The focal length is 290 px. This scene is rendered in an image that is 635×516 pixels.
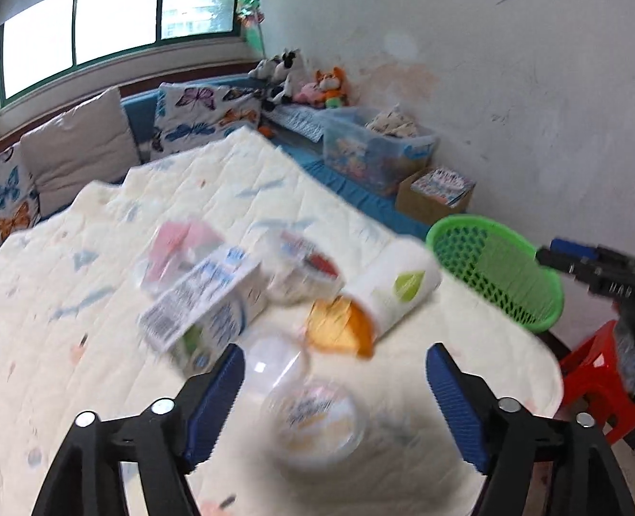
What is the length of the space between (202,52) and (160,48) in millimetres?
345

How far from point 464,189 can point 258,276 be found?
97.7cm

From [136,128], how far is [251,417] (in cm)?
157.4

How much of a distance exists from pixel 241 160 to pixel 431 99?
0.893 meters

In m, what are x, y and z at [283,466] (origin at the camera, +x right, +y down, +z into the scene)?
(-0.027, 0.147, 0.171)

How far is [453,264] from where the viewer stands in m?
0.563

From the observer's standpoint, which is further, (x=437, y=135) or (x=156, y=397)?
(x=437, y=135)

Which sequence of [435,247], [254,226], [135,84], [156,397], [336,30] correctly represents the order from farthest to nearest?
[135,84] → [336,30] → [435,247] → [254,226] → [156,397]

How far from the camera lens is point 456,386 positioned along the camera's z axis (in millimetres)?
80

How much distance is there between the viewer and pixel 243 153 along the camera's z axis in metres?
0.542

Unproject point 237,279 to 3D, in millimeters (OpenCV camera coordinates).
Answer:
(-61, 16, 220)

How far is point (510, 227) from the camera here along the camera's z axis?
36.75 inches

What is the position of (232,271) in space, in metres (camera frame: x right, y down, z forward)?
(-0.067, 0.010, 0.226)

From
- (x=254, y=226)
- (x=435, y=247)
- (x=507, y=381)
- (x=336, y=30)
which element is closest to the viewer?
(x=507, y=381)

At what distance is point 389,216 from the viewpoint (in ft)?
3.205

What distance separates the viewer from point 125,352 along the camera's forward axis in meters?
0.224

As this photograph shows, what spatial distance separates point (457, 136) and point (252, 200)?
931 millimetres

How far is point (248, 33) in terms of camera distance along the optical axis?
1.531 metres

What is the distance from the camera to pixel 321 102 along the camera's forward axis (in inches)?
53.93

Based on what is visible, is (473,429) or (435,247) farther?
(435,247)

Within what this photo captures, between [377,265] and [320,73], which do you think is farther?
[320,73]

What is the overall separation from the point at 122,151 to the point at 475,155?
1.569m

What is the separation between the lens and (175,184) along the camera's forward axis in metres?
0.455
